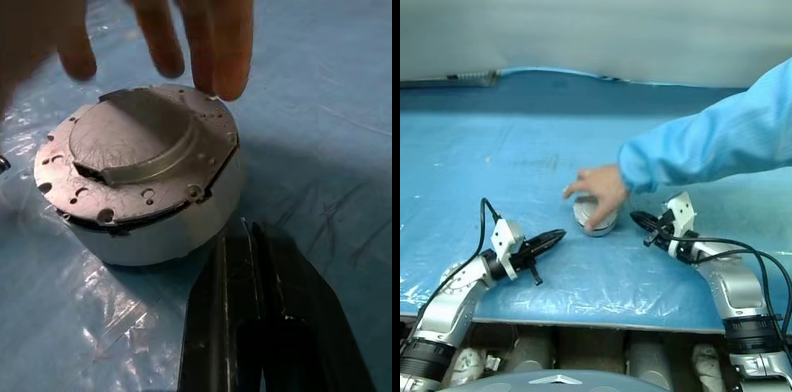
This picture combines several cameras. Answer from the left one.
The lid at (136, 156) sits 13 cm from the camera.
The surface at (96, 152) lies at roughly 13 cm from the camera.
Measured from the camera, the surface at (204, 224) is 13 cm away.
The estimated depth of the surface at (174, 265) from the camera is 15 cm.
In this image, the depth of the surface at (248, 188) is roughly 17 cm.
The segment joining the lid at (136, 156) and the surface at (248, 188) has a length of 7 cm.
The camera sees the surface at (59, 207) at a depth of 13 cm.
